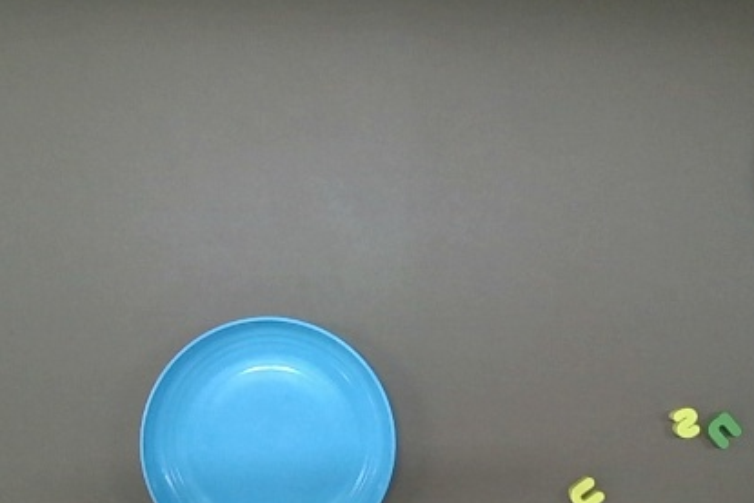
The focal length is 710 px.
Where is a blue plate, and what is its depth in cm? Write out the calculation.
Location: (266, 438)
Edges: (142, 443), (395, 443)
Apparent span = 395 − 142 = 253 px
Actual span ≈ 19.6 cm
Distance = focal length × actual span ÷ apparent span = 710 × 19.6 ÷ 253 = 55.0 cm
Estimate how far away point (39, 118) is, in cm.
56.0
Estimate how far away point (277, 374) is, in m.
0.56
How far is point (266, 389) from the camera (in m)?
0.56
